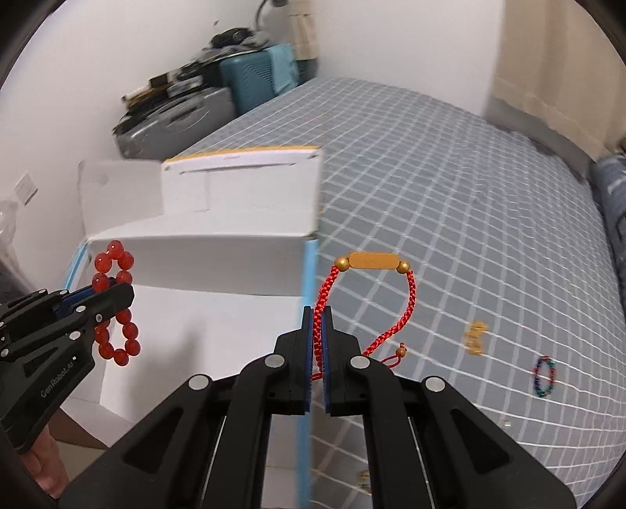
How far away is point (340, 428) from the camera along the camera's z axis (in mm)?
218

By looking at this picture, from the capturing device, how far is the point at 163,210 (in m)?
0.439

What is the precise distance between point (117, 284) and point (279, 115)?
81.4 cm

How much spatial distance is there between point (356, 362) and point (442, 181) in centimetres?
56.5

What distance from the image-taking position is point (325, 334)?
0.326 ft

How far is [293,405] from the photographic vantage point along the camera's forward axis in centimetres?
6.4

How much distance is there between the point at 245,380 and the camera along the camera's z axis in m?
0.065

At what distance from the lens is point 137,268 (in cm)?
27.7

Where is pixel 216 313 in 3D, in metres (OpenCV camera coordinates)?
(-0.141, 0.078, 0.299)

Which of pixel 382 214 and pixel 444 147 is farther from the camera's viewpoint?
pixel 444 147

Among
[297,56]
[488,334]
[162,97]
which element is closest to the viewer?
[488,334]

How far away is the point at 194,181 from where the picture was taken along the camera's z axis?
42.4cm

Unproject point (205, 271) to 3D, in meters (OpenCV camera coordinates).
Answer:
(-0.141, 0.021, 0.274)

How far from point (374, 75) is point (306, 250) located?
3.564ft

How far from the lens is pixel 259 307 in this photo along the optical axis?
30.6cm

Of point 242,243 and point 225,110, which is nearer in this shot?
point 242,243

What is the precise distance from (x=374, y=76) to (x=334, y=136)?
576mm

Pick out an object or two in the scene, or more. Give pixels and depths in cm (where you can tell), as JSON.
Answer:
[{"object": "red braided cord bracelet", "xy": [374, 261]}, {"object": "grey checked bedspread", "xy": [450, 188], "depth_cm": 49.7}, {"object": "blue-green bead bracelet", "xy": [544, 376]}, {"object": "box", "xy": [218, 274], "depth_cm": 27.7}]
